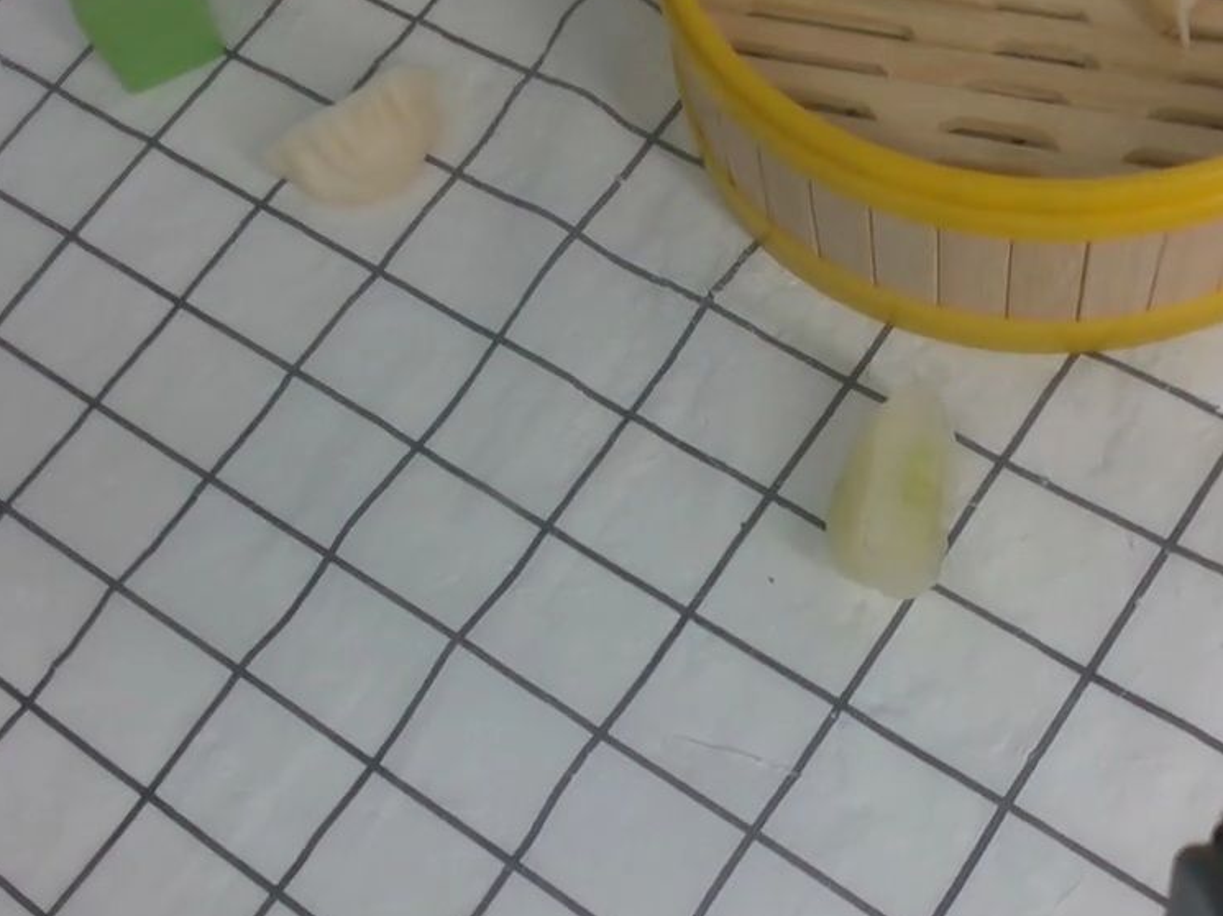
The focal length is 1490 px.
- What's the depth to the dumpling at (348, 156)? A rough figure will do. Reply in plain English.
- The camera sees the dumpling at (348, 156) at a depth of 45 centimeters.
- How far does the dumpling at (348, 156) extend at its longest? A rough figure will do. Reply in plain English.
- The estimated length of the dumpling at (348, 156) is 5 centimeters.
